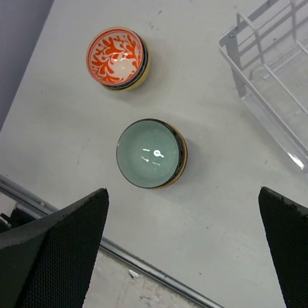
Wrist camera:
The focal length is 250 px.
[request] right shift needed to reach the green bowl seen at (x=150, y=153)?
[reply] no
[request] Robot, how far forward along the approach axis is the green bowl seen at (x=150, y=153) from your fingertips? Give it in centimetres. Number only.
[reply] 19.9
